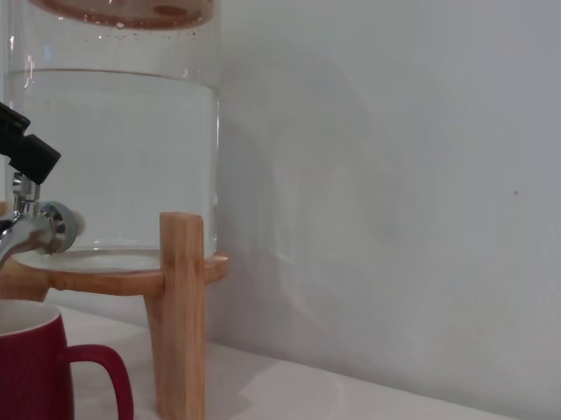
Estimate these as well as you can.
Tell me how far into the scene pixel (403, 172) sits, measured from the camera. Answer: 16.5 in.
Find the cup. Give the pixel, then the depth in inches. Not visible? Then just say "None". Answer: (36, 367), 11.0 in
Where in the image can you see the jug? Not visible? Then just say "None". Answer: (113, 157)
Where in the image can you see the chrome faucet? Not visible? Then just say "None". Answer: (39, 227)
does pixel (191, 67) sit further than 30 in away from the lens
Return a boolean. Answer: False
How far away does the wooden stand leg located at (180, 305) sit from the point where this was shot? Not visible? Then just say "None". Answer: 13.4 in.
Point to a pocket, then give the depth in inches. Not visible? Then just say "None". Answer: None
